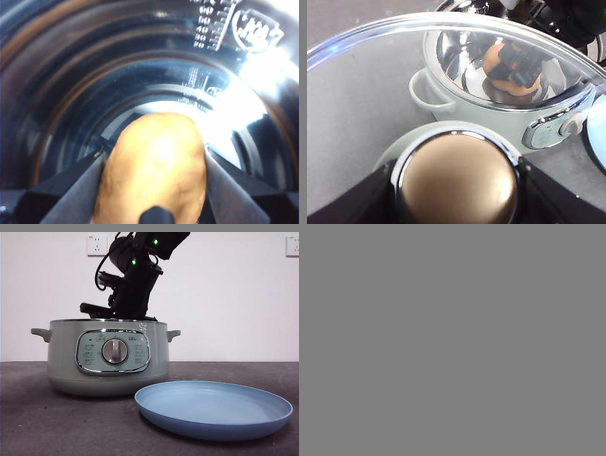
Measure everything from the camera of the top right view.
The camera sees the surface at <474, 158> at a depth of 10.8 centimeters.
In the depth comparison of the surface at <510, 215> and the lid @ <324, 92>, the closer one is the surface at <510, 215>.
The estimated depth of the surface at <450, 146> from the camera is 11.0 centimeters.
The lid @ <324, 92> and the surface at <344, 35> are 45.6 centimeters apart.
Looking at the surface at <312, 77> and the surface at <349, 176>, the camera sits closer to the surface at <349, 176>.
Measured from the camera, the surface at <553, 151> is 50.9 centimeters away.
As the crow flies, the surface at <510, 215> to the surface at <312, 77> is 57.6 centimeters.
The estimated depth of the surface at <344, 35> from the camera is 16.5 centimeters.
